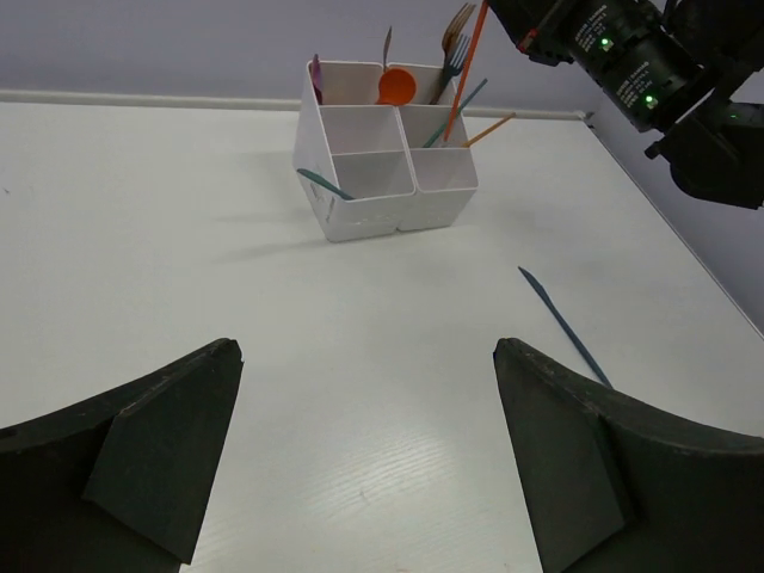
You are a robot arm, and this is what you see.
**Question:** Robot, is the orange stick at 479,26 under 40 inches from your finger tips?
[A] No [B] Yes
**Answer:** [B]

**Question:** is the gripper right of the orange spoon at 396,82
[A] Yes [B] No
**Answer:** [B]

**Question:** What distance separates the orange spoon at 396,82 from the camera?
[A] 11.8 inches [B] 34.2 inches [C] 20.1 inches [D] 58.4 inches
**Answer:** [C]

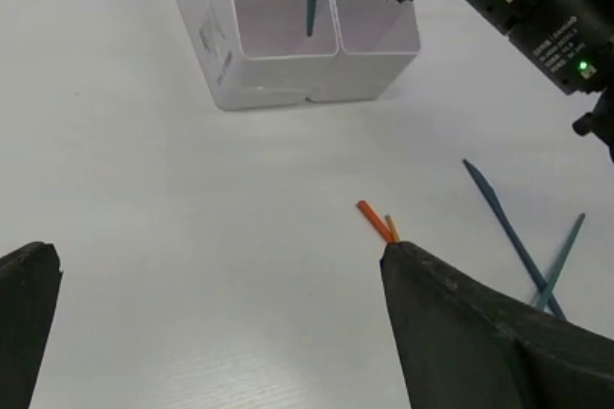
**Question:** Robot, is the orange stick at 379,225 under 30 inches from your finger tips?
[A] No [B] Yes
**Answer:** [B]

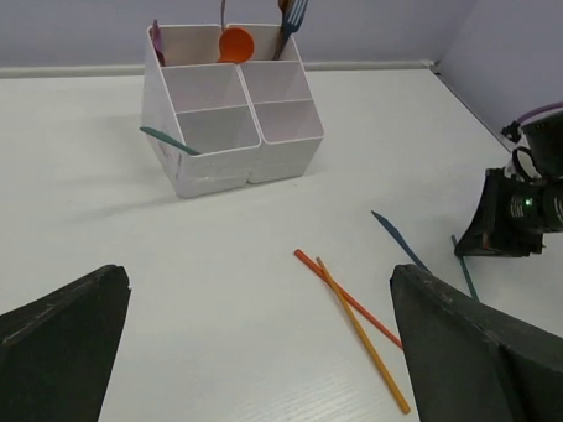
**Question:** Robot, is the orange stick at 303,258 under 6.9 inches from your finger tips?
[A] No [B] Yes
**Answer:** [A]

